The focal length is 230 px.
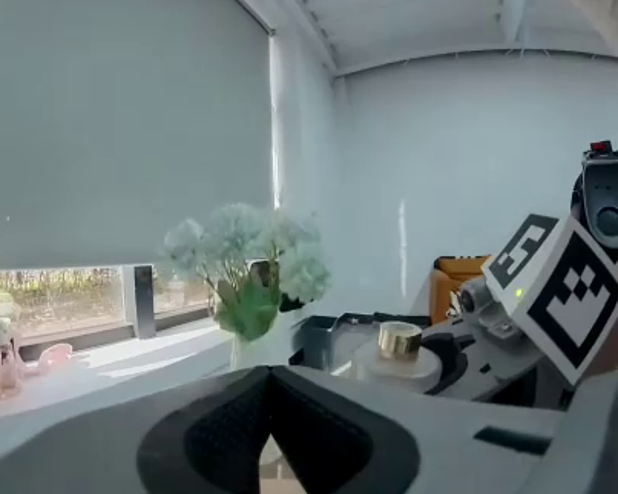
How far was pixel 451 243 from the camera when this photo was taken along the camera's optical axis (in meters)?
2.19

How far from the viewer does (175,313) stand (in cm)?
94.9

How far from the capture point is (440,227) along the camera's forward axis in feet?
7.32

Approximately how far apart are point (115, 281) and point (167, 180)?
0.48 m

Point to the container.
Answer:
(401, 342)

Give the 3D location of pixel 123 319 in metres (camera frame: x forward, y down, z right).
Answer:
(0.733, 0.302, -0.749)

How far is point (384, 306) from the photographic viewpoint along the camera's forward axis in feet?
7.89

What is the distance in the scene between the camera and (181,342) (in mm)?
745

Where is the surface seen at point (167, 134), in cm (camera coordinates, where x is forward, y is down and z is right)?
(82.0, -49.6, -58.4)

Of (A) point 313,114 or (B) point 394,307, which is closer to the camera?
(A) point 313,114

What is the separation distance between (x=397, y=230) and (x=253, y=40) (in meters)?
2.14

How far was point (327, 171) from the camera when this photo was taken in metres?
2.02

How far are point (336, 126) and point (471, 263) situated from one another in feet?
6.25

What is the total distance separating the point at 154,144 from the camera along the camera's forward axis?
0.76 m

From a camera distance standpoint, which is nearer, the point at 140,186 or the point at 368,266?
the point at 140,186

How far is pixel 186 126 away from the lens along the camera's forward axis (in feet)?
2.98

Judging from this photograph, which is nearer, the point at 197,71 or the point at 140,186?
the point at 140,186

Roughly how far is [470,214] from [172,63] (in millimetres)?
2623
